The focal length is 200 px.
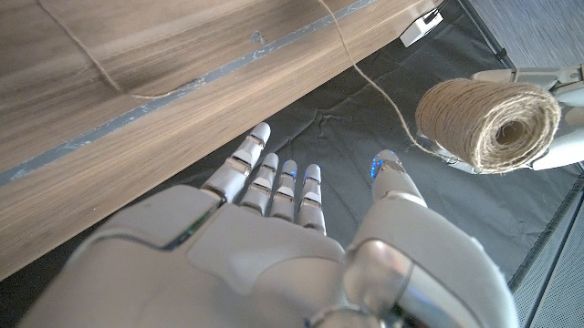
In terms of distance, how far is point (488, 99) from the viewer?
160mm

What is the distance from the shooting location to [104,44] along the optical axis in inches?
5.59

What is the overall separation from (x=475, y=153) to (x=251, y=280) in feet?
0.67

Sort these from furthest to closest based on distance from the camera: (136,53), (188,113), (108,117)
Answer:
(188,113) > (108,117) > (136,53)

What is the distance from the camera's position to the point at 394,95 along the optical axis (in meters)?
0.69

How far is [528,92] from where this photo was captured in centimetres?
14.9

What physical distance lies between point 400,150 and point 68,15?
684mm

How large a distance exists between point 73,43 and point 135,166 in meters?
0.22

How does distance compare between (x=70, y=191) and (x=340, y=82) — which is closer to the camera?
(x=70, y=191)

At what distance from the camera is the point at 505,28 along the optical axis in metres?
1.50

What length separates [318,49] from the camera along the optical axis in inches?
15.11

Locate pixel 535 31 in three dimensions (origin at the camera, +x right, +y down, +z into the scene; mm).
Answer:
(1650, -890, 1399)

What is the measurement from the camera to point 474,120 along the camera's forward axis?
165 millimetres

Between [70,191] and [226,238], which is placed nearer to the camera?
[226,238]

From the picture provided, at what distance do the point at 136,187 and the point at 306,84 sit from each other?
41.6 centimetres

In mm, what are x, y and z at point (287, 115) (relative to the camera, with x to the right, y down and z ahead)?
(-20, -141, 553)

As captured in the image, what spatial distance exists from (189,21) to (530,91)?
0.27 meters

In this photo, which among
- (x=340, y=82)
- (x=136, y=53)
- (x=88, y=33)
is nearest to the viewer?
(x=88, y=33)

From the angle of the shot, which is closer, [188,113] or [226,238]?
[226,238]

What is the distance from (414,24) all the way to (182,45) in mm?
808

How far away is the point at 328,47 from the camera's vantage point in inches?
15.97

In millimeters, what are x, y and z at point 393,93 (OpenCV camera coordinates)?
(332, -243, 685)

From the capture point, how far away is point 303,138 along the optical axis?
0.55m
